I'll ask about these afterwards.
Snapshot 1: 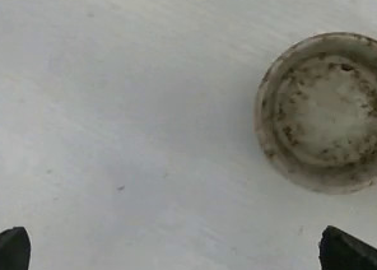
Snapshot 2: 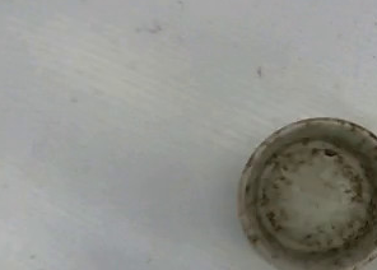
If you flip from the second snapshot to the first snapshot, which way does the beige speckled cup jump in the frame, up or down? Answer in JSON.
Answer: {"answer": "up"}
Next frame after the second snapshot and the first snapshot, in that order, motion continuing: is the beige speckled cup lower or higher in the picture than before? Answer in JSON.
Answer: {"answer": "higher"}
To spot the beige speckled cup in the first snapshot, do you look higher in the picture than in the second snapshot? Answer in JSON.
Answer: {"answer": "yes"}
